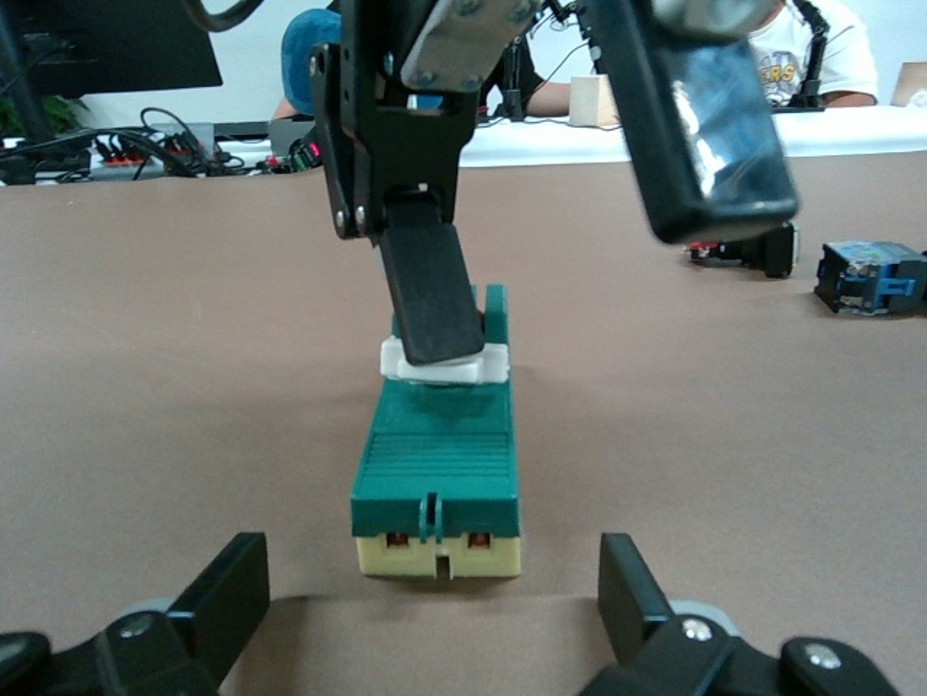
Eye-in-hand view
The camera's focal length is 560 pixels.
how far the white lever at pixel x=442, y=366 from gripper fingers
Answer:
2.3 in.
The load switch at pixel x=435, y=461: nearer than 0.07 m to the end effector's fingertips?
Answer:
Yep.
